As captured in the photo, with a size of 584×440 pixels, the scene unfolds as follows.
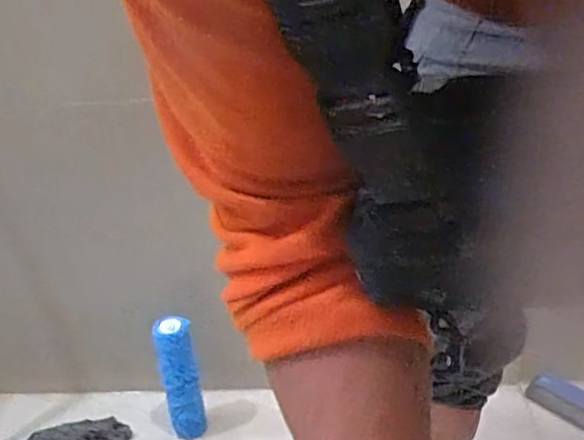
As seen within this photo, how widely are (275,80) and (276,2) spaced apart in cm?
3.4

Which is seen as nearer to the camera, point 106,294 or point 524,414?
point 524,414

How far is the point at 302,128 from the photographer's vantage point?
28.3cm

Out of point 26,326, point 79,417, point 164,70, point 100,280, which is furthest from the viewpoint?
point 100,280

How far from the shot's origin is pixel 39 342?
1.308 metres

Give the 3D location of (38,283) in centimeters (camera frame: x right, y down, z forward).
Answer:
(-52.3, 13.1, 130.2)

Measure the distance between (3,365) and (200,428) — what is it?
1.422ft

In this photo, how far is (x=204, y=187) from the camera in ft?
1.013

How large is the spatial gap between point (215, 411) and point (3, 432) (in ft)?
1.161

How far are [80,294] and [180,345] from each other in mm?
485

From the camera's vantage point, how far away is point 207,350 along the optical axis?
1180mm

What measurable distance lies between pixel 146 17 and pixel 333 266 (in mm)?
138

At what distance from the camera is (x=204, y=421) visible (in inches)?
43.01

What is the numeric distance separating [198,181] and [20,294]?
1.076 metres

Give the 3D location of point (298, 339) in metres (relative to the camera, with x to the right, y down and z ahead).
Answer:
(0.003, 0.057, 0.298)

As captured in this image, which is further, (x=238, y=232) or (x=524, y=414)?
(x=524, y=414)

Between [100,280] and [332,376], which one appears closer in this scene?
[332,376]

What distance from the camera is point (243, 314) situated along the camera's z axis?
1.026 ft

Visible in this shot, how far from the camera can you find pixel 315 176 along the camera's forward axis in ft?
0.964

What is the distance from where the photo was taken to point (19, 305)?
124.9cm

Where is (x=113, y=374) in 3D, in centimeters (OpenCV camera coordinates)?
(-41.9, 36.3, 147.4)

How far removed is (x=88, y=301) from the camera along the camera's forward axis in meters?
1.431

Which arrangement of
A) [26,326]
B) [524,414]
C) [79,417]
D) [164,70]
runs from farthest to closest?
1. [26,326]
2. [79,417]
3. [524,414]
4. [164,70]
